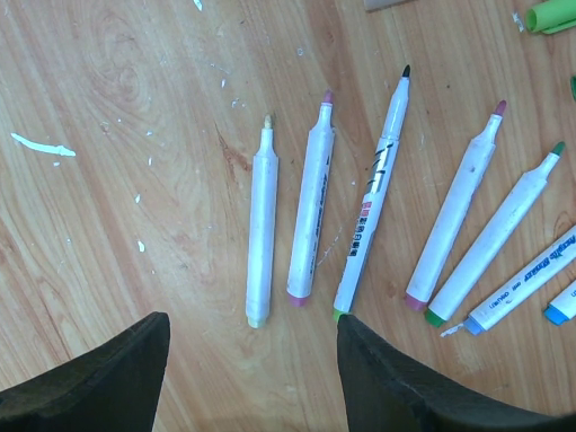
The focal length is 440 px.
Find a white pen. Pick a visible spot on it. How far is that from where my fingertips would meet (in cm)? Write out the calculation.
Where the fingertips would meet: pixel (251, 325), depth ≈ 14.9 cm
White pen: pixel (265, 168), depth ≈ 22.0 cm
Ahead = object depth − fingertip depth = 22.0 − 14.9 = 7.1 cm
Right of the fingertips ≈ 0.4 cm
Down from the fingertips ≈ -6.9 cm
Straight-line distance = √(ahead² + right² + down²) = √(7.1² + 0.4² + (-6.9)²) = 9.9 cm
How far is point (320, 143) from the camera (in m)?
0.214
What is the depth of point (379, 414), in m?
0.094
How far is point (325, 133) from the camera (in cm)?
21.4
